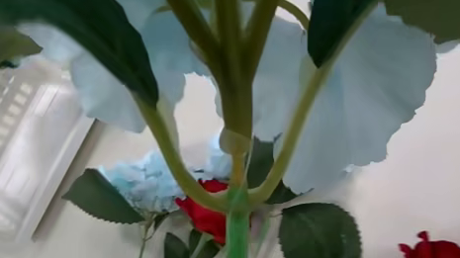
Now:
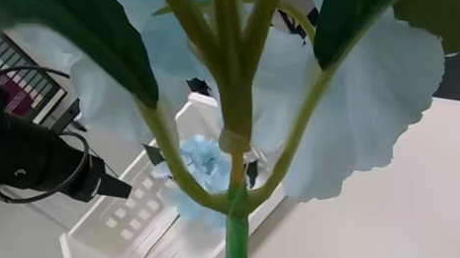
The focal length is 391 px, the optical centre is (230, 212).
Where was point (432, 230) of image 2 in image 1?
[208, 95]
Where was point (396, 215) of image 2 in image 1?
[185, 92]
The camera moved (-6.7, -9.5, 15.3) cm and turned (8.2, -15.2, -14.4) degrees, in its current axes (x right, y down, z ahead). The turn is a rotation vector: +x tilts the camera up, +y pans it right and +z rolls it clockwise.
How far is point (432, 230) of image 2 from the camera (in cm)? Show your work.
Match in image 1: (208, 95)
Lens distortion: small
Corrected for the turn = (208, 95) rotated by (-8.2, 15.2, 14.4) degrees = (334, 162)
Shift in x = 334 - 432 = -98 px
Pixels from centre = 334 - 230 = 104 px
Depth = (focal length * move right - pixels from centre * move ahead) / shift = (391 * (-6.7) - 104 * 15.3) / (-98) = (-2619.7 - 1591.2) / (-98) = -4210.9 / (-98) = 43.0 cm
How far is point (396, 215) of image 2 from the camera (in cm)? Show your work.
Match in image 1: (185, 92)
Lens distortion: small
Corrected for the turn = (185, 92) rotated by (-8.2, 15.2, 14.4) degrees = (312, 155)
Shift in x = 312 - 396 = -84 px
Pixels from centre = 312 - 230 = 82 px
Depth = (focal length * move right - pixels from centre * move ahead) / shift = (391 * (-6.7) - 82 * 15.3) / (-84) = (-2619.7 - 1254.6) / (-84) = -3874.3 / (-84) = 46.1 cm
